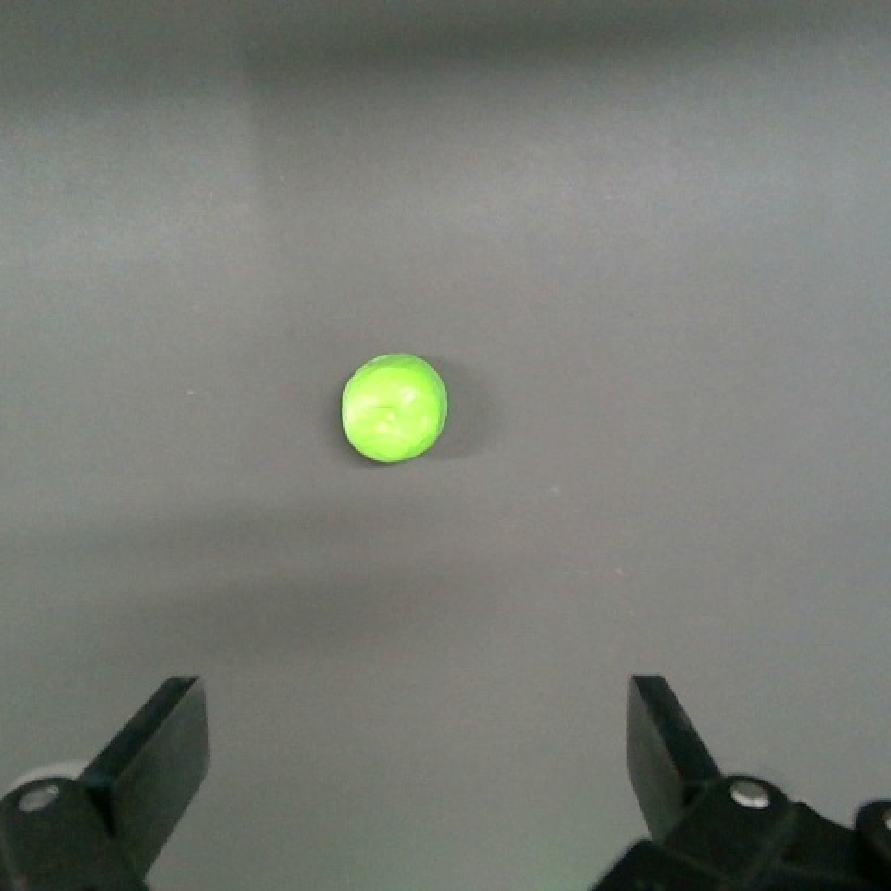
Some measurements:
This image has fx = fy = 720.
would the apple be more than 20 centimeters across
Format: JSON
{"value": false}
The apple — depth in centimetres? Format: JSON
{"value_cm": 48.6}
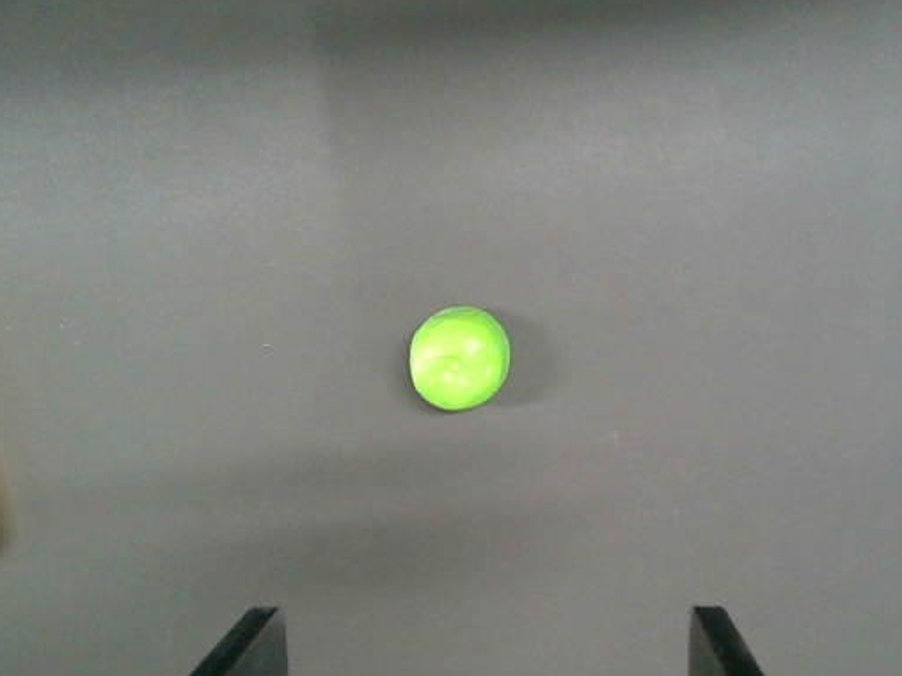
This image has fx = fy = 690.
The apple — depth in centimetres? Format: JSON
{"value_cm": 48.9}
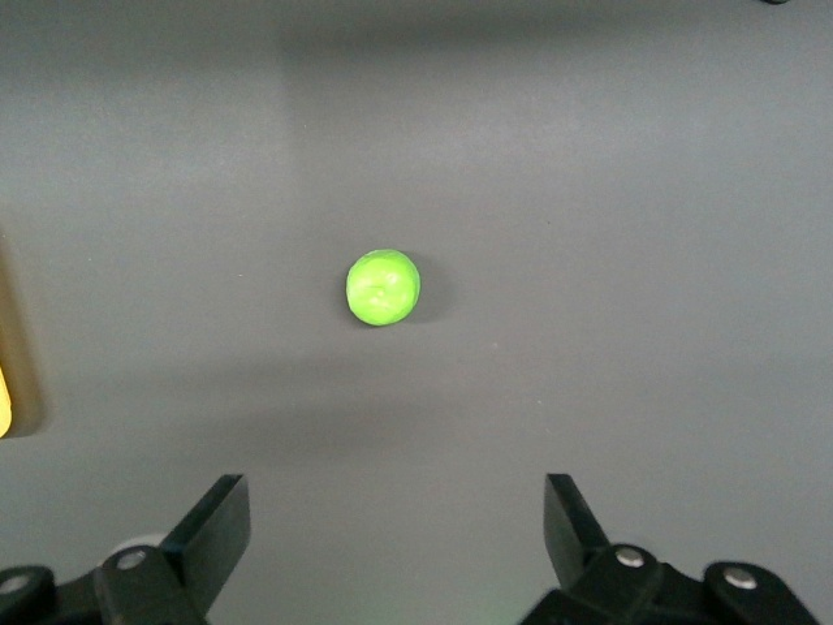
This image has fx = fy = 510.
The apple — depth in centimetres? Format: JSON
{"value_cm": 48.7}
